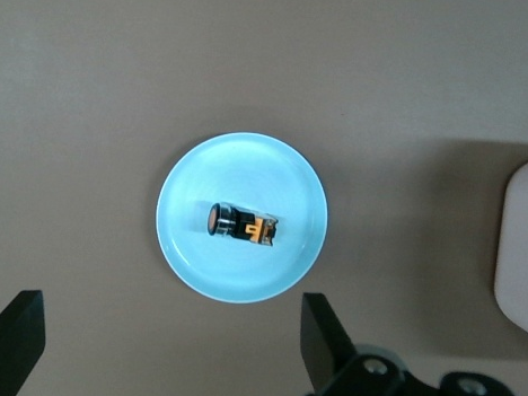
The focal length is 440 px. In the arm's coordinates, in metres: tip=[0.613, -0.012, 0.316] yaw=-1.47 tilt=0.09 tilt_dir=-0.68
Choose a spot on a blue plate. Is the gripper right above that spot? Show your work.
Blue plate: pixel (253, 172)
Going straight down, the gripper lands at: (172, 203)
Offset right in the image ≈ 0.090 m
Offset up in the image ≈ 0.032 m
Image right, in the arm's axes = (cos(yaw), sin(yaw)) = (cos(-1.47), sin(-1.47)) = (0.101, -0.995)
Image up, in the arm's axes = (-sin(yaw), cos(yaw)) = (0.995, 0.101)
Move = offset right × image right + offset up × image up = 0.090 × (0.101, -0.995) + 0.032 × (0.995, 0.101) = (0.041, -0.086) m
Target = tip + move = (0.613, -0.012) + (0.041, -0.086) = (0.654, -0.098) m
Distance to move = √(0.041² + (-0.086)²) = 0.095 m
Lined up (within 0.02 m)? 0.095 ≥ 0.02, so no
